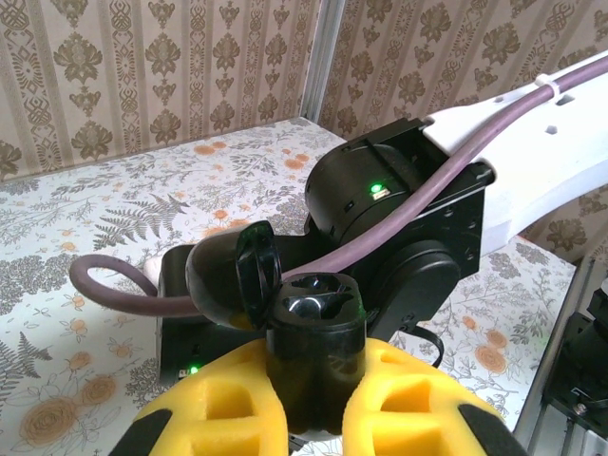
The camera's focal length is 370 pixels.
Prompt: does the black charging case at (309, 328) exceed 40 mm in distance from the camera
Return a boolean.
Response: True

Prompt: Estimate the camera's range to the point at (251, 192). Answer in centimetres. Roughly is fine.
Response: Approximately 66 cm.

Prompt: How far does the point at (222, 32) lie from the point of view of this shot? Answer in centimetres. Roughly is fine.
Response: Approximately 72 cm.

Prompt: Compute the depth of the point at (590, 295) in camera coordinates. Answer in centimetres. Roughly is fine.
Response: Approximately 62 cm.

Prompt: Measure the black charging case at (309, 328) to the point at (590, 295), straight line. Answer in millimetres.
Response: Approximately 732 mm.

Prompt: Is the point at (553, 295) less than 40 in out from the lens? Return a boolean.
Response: True

